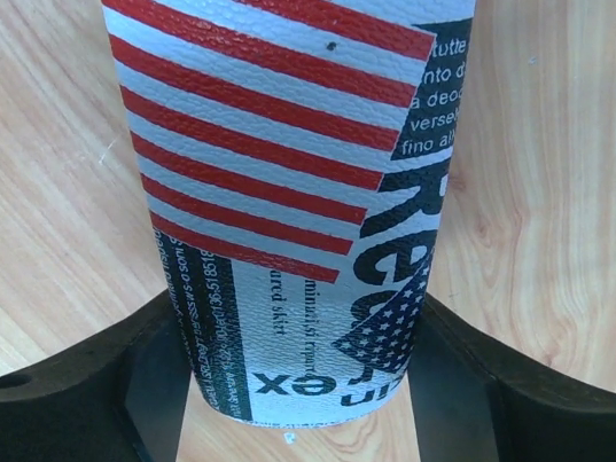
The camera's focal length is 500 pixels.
Relative to the jaws, the side-to-side position of the oblong case seen at (294, 159) is 0.1 cm to the left.
